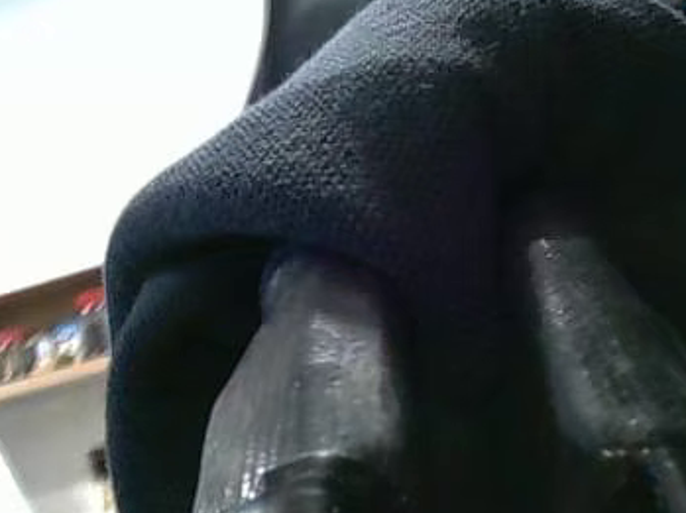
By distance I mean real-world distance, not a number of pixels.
1. Please determine how far apart the spot at (360, 219) and the spot at (437, 146) are.
about 10 mm
2. Find the distance between the spot at (441, 166) and the spot at (350, 378).
about 23 mm
3. the depth at the spot at (437, 146)?
about 72 mm
